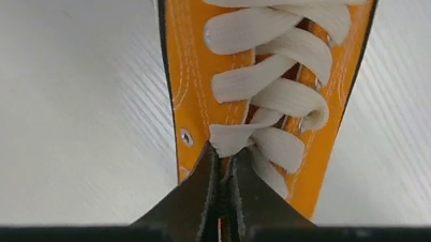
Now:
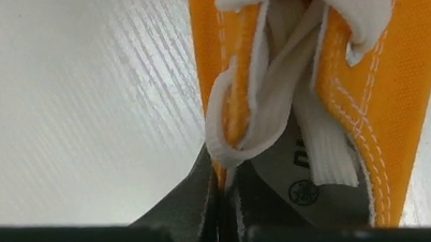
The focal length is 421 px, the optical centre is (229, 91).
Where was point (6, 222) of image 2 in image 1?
[51, 212]
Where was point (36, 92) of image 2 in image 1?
[53, 100]
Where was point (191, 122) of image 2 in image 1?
[158, 95]
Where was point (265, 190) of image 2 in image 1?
on the gripper
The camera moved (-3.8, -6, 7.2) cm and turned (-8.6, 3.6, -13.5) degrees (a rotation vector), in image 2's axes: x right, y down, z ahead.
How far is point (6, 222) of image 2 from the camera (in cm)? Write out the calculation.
In image 1: (51, 212)
Lens distortion: small
With the camera's turn undone = (51, 212) rotated by (8.6, -3.6, 13.5) degrees = (7, 101)
Disparity in y = 101 - 222 = -121 px
Pixels from centre = 101 - 91 = 10 px
Depth = (focal length * move down - pixels from centre * move ahead) / disparity = (421 * (-6) - 10 * 7.2) / (-121) = (-2526 - 72) / (-121) = -2598 / (-121) = 21.5 cm
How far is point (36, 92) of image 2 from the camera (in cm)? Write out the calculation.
In image 1: (53, 100)
Lens distortion: small
With the camera's turn undone = (53, 100) rotated by (8.6, -3.6, 13.5) degrees = (29, -10)
Disparity in y = -10 - 92 = -102 px
Pixels from centre = -10 - 91 = -101 px
Depth = (focal length * move down - pixels from centre * move ahead) / disparity = (421 * (-6) - (-101) * 7.2) / (-102) = (-2526 - (-727.2)) / (-102) = -1798.8 / (-102) = 17.6 cm
